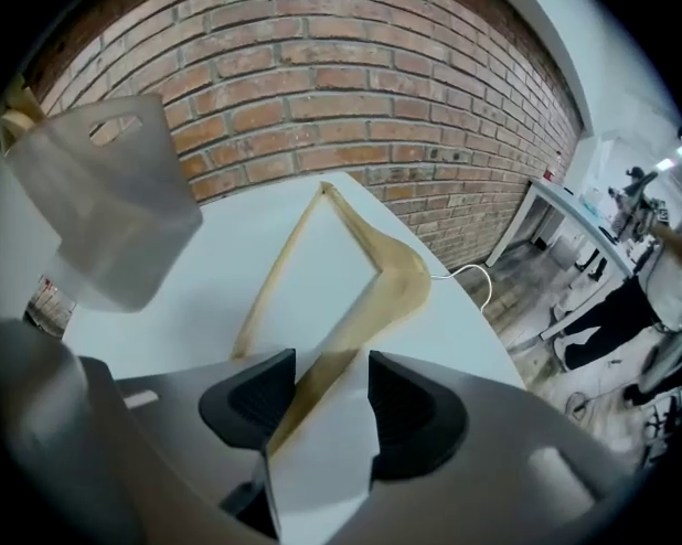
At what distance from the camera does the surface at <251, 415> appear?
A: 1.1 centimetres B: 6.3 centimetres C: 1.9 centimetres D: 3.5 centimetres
B
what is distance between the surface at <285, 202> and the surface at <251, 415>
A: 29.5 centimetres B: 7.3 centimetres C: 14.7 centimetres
A
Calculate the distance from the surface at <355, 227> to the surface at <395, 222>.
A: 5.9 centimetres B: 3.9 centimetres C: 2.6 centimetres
A
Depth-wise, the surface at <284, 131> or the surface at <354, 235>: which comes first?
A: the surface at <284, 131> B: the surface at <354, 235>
B
